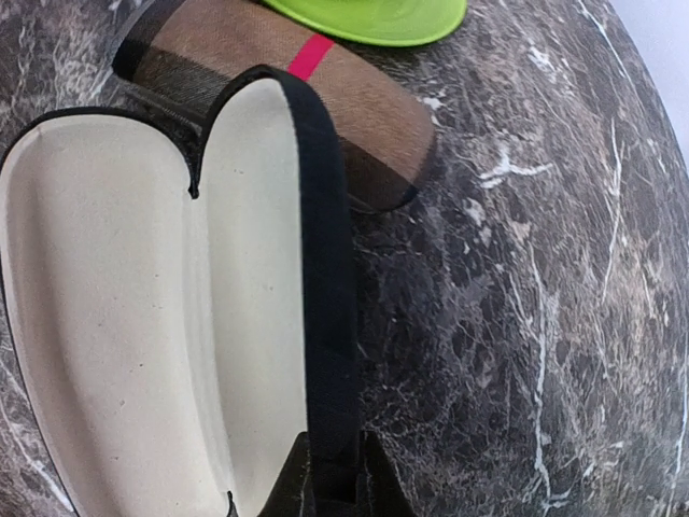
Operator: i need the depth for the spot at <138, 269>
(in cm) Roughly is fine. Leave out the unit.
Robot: 10
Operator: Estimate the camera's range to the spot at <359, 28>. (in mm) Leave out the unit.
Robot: 173
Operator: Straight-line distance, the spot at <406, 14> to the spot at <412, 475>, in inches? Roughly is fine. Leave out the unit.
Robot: 10
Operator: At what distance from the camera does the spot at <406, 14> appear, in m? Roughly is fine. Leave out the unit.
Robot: 0.19
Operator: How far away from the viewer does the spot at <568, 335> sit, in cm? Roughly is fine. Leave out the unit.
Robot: 21
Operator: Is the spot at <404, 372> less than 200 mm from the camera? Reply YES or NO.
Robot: YES
